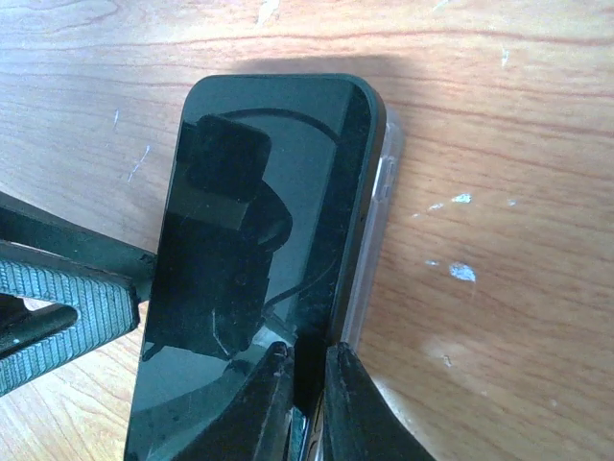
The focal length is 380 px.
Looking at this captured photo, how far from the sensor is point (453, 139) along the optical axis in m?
0.095

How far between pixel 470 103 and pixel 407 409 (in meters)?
0.080

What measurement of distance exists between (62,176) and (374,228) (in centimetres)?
18.8

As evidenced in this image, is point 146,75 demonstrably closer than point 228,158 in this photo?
No

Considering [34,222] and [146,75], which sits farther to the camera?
[146,75]

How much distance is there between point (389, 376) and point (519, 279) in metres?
0.042

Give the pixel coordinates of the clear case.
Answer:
[372, 239]

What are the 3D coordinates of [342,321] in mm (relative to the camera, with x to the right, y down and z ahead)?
(9, 23, 94)

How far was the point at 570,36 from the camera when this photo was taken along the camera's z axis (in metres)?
0.082

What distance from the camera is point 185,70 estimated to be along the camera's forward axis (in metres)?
0.153

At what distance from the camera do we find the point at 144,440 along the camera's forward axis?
0.127m

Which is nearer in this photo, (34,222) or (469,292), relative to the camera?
(469,292)

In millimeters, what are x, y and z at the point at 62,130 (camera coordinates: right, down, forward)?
(-136, -55, 208)

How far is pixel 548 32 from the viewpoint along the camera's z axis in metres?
0.085

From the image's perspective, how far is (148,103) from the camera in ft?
0.543

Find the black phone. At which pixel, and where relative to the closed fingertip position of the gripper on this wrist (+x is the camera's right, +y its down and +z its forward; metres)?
(254, 239), offset (-0.016, -0.030, 0.010)

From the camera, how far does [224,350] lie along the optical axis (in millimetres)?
109

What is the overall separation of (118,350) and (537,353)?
164 millimetres

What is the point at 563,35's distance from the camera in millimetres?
83
